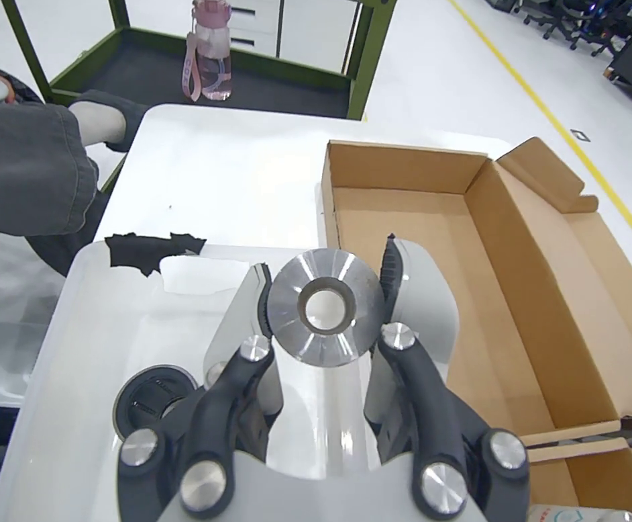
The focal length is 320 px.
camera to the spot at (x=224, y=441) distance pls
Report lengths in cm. Depth: 6.6 cm.
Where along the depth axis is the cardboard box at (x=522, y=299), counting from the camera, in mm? 329 mm, roughly.
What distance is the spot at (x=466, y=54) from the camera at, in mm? The depth is 2370 mm.
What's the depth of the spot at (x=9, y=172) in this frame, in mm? Maybe 365 mm.
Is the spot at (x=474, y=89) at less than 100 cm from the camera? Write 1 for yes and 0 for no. 0
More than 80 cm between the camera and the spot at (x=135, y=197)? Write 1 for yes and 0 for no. 0
